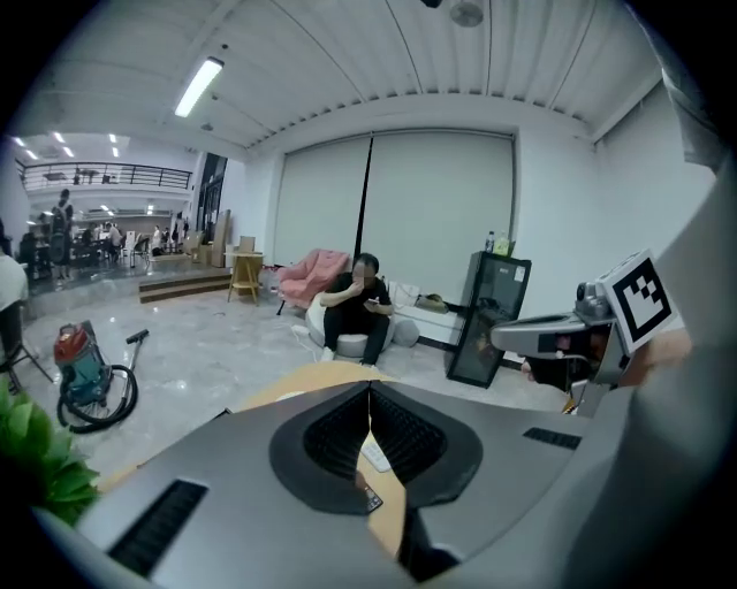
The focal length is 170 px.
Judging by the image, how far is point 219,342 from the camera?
127.5cm

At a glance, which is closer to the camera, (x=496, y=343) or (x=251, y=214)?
(x=496, y=343)

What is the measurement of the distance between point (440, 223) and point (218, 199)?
19.559 feet

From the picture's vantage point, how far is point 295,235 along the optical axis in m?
2.644

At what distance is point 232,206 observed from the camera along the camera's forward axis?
10.042 ft

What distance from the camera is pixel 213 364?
1011mm

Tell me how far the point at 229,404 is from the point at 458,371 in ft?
5.371

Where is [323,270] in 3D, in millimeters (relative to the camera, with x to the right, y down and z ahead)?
(-539, -330, 2101)

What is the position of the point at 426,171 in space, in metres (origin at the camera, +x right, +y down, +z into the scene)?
(0.692, -1.456, 1.703)

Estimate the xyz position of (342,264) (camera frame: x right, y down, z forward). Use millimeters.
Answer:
(-300, -418, 2131)

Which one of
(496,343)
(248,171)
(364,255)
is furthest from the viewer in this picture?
(248,171)

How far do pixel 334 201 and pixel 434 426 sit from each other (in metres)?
2.645

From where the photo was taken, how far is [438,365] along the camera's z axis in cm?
152.1

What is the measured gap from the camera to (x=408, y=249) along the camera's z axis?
6.414 ft

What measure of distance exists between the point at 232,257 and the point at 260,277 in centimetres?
134.2

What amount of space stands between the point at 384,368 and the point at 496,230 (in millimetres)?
1781

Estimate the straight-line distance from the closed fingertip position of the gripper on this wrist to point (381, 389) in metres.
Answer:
0.010

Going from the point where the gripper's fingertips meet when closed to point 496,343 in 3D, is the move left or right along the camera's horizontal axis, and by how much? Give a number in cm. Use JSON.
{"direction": "right", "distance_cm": 13.8}

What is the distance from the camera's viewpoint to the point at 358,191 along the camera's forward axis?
2.078 m

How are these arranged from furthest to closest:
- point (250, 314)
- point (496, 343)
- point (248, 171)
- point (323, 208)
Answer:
point (248, 171), point (323, 208), point (250, 314), point (496, 343)

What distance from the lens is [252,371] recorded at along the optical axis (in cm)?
107.2

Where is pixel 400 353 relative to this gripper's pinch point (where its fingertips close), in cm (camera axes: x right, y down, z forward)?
(32.0, 49.9, 154.0)

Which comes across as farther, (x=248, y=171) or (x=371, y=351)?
(x=248, y=171)

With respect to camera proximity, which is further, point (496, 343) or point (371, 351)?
point (371, 351)

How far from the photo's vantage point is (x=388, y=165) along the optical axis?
186.1 centimetres

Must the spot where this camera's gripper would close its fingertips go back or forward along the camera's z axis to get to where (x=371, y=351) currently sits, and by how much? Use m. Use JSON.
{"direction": "forward", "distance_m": 1.142}

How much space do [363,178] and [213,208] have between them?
521.4 cm
